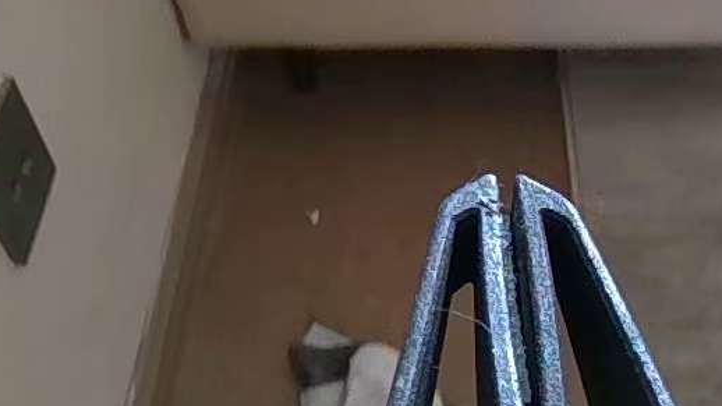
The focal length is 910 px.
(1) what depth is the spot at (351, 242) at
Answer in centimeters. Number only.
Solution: 97.0
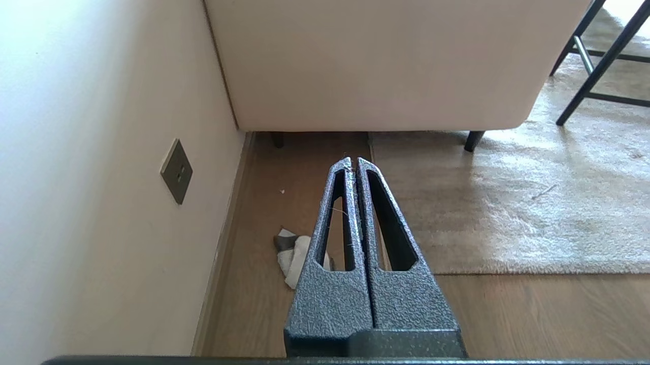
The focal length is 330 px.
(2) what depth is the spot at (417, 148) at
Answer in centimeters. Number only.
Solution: 111.7
